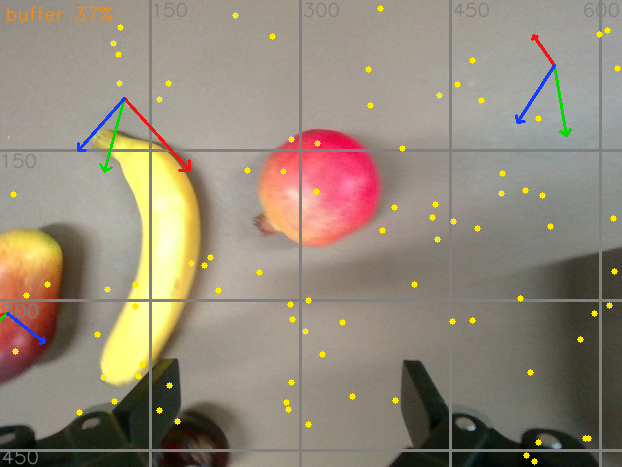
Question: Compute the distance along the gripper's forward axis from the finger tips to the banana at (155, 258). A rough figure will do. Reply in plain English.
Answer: 98 mm forward.

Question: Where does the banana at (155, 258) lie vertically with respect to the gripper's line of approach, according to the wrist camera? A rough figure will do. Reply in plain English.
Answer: Moving 40 mm up aligns it.

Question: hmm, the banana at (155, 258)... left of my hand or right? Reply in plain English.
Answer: Left, judging by the image.

